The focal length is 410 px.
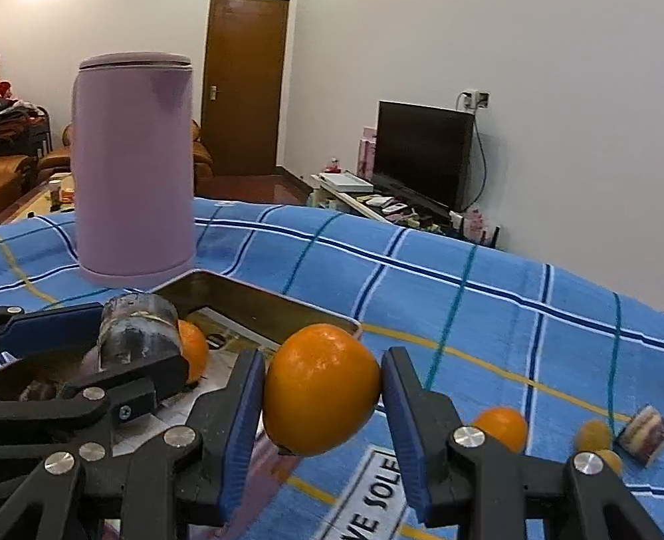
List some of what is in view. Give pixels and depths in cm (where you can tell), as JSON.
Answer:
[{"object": "small orange", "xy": [500, 427]}, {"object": "large orange", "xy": [322, 394], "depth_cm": 10.6}]

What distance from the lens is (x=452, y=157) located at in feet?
5.59

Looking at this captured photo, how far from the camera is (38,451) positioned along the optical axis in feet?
0.24

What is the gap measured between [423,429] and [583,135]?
4.928 feet

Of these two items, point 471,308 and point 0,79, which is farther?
point 0,79

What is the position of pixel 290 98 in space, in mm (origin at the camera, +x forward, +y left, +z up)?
(4064, 432, 1817)

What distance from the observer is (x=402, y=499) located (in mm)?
190

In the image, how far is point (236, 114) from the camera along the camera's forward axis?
4.09 meters

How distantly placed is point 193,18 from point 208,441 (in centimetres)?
455.2

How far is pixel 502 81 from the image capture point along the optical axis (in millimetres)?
1518

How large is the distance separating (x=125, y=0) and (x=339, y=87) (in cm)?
254.7

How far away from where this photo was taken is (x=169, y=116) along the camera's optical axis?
13.33 inches

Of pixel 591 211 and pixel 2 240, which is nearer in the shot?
pixel 2 240

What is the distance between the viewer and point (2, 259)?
341 mm

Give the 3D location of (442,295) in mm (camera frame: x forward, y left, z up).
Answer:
(351, -97, -23)

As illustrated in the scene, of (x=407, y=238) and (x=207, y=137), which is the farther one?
(x=207, y=137)

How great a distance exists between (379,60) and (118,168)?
8.156ft

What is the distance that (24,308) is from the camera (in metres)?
0.29
